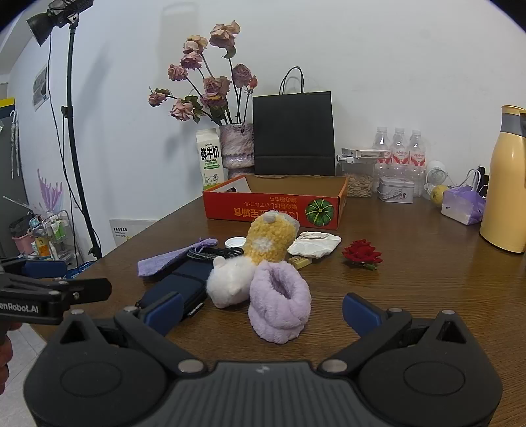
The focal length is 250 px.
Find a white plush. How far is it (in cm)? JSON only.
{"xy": [230, 278], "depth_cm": 26.3}
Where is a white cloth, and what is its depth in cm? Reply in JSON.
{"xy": [311, 243], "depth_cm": 39.8}
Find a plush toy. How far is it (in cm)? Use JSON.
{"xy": [273, 232], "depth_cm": 28.3}
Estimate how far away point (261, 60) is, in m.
0.694
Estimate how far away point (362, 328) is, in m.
0.102
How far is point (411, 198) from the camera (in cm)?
62.2
